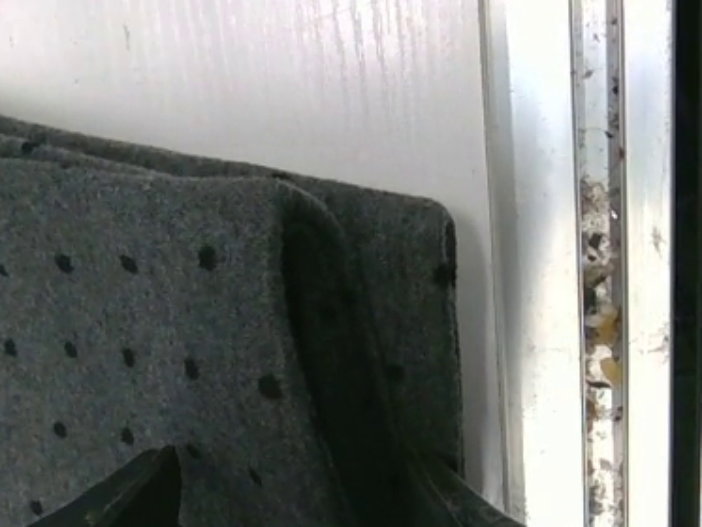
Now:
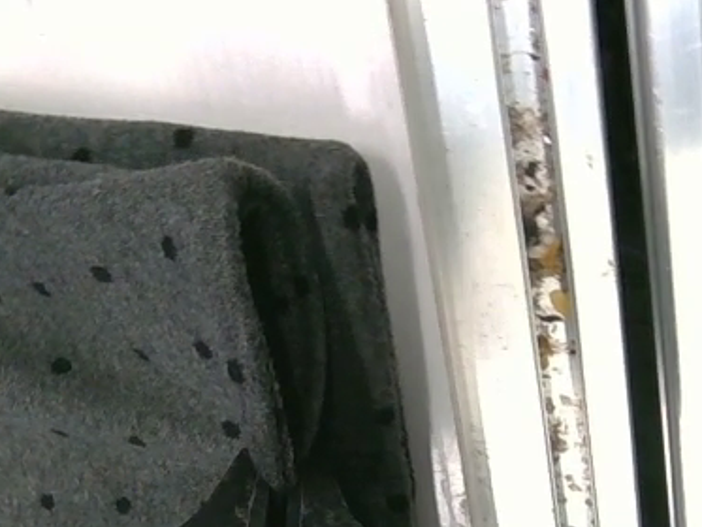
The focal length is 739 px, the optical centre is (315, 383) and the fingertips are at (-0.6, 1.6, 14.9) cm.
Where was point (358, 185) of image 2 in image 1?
[448, 244]
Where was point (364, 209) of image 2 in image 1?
[450, 268]
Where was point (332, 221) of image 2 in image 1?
[421, 277]
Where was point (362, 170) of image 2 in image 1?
[450, 230]
